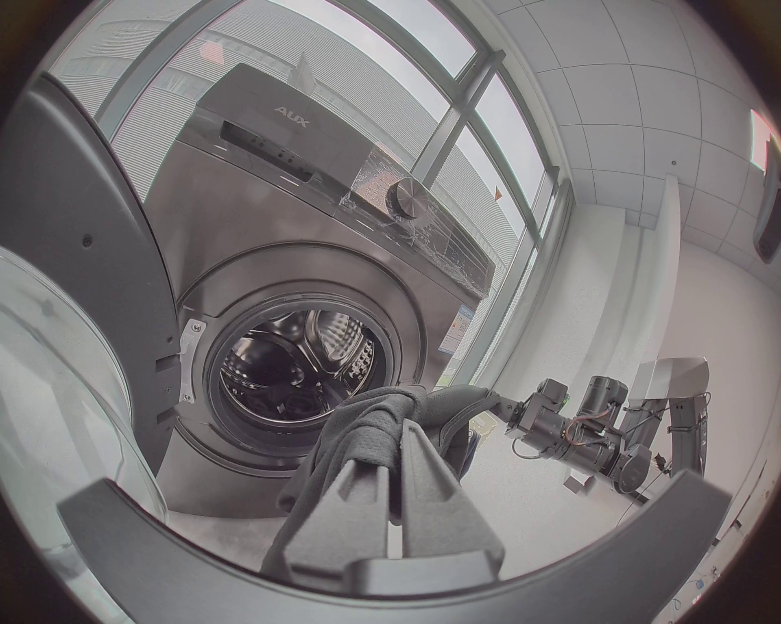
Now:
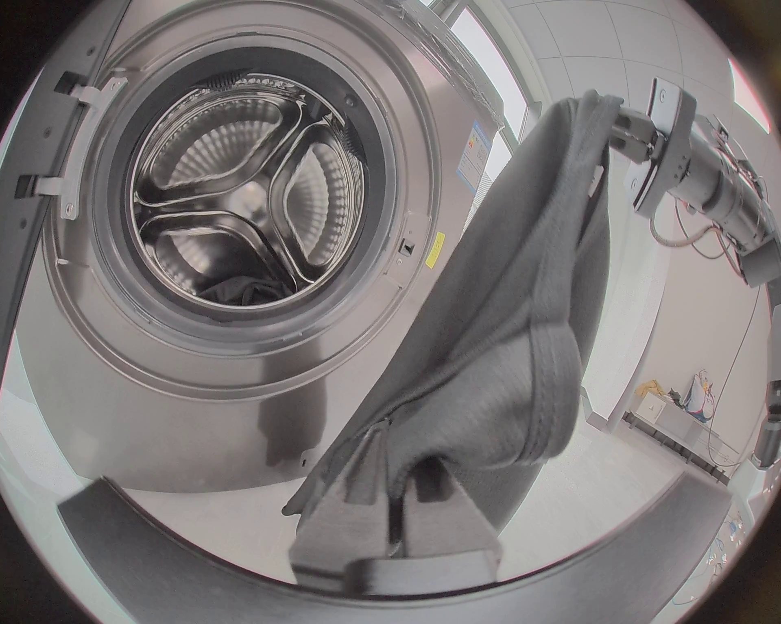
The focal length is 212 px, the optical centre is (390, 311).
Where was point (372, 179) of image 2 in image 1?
[377, 363]
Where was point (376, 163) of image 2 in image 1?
[380, 358]
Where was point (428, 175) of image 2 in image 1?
[415, 358]
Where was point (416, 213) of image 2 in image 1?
[404, 380]
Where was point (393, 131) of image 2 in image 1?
[393, 343]
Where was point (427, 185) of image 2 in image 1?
[414, 363]
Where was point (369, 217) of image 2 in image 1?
[373, 382]
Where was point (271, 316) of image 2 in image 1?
[310, 430]
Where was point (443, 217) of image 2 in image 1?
[424, 378]
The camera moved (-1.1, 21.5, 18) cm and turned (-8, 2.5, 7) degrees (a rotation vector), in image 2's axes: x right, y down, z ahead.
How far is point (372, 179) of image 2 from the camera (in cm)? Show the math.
In image 1: (377, 363)
Lens distortion: too large to triangulate
Depth ≈ 23.9 cm
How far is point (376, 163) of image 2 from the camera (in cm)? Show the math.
In image 1: (380, 358)
Lens distortion: too large to triangulate
Depth ≈ 22.2 cm
